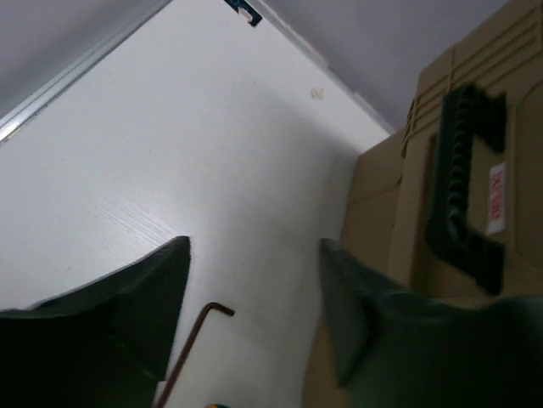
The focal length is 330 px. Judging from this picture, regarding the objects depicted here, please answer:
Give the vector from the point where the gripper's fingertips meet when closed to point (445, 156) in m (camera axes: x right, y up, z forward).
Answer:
(0.129, 0.051, 0.077)

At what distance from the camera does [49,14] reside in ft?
1.183

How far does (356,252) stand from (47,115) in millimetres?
437

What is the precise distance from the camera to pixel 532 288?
0.611ft

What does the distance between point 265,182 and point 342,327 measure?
1.323 ft

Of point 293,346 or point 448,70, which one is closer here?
point 448,70

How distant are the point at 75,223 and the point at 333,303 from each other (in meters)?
0.349

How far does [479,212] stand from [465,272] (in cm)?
6.1

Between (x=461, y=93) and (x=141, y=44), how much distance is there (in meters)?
0.418

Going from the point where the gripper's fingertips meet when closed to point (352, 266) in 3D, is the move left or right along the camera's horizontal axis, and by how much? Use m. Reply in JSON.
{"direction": "right", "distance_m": 0.033}

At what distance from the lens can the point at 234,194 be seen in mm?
471

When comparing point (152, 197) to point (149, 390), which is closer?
point (149, 390)

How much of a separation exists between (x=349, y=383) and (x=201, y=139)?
41.9cm

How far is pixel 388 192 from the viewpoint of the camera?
0.461m

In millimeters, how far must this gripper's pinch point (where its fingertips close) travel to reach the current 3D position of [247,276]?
310

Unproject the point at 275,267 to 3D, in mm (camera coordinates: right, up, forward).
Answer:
(14, -85, 472)

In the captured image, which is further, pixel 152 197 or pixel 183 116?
pixel 183 116

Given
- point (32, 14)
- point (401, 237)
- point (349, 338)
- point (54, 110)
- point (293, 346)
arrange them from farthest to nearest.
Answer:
1. point (293, 346)
2. point (54, 110)
3. point (32, 14)
4. point (401, 237)
5. point (349, 338)

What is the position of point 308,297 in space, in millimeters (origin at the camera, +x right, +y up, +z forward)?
(63, -131, 483)

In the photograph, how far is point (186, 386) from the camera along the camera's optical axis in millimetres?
383

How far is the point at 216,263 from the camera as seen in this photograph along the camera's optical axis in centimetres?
43.4

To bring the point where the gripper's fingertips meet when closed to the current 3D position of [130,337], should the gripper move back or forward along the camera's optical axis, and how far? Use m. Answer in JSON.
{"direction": "back", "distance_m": 0.062}

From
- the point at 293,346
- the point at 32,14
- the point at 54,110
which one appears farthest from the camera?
the point at 293,346

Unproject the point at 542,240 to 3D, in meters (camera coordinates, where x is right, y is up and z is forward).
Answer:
(0.162, -0.020, 0.192)

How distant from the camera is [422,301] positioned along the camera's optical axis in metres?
0.078

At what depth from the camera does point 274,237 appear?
482 mm

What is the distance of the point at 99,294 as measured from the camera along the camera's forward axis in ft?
0.272
